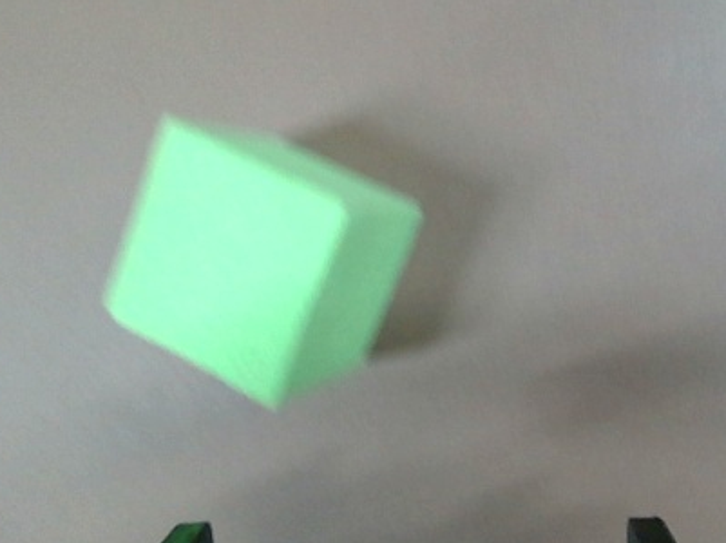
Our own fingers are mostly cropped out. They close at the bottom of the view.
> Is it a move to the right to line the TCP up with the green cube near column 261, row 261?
no
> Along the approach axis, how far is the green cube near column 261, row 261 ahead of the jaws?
~0.8 inches
